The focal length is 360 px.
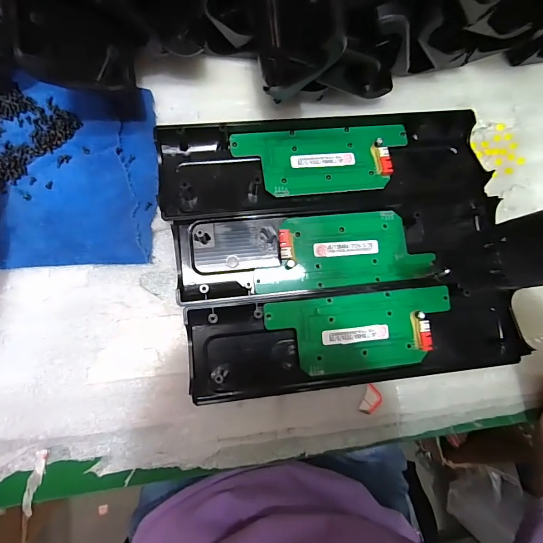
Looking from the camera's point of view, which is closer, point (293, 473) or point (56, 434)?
point (56, 434)

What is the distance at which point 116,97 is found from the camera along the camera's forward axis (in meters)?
0.267

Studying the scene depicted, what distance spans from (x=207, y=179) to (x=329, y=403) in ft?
0.619

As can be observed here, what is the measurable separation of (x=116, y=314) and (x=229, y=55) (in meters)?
0.220

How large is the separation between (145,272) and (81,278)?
0.044 meters

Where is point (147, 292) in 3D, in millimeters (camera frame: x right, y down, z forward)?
(-90, 15, 265)

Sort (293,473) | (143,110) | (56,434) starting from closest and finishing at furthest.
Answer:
1. (56,434)
2. (143,110)
3. (293,473)

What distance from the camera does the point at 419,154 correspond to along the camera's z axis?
0.292m

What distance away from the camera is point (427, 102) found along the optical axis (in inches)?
12.03

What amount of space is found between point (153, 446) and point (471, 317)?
26.1 centimetres

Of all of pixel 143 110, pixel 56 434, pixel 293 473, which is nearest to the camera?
pixel 56 434

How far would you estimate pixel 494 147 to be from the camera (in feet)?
1.000

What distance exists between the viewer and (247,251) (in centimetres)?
27.4

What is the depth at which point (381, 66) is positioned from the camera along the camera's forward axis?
27.2 cm

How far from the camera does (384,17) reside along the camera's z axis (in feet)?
0.729

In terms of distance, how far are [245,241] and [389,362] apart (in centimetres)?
13.8

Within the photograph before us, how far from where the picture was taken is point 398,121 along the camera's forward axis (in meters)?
0.291

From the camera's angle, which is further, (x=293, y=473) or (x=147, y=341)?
(x=293, y=473)

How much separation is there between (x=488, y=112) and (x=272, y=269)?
23.2cm

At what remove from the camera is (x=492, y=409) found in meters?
0.283

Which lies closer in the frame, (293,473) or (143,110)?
(143,110)

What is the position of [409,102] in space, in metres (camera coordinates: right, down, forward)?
(0.115, -0.140, 0.303)

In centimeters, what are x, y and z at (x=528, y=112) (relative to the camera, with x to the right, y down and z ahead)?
(21.9, -13.6, 31.0)
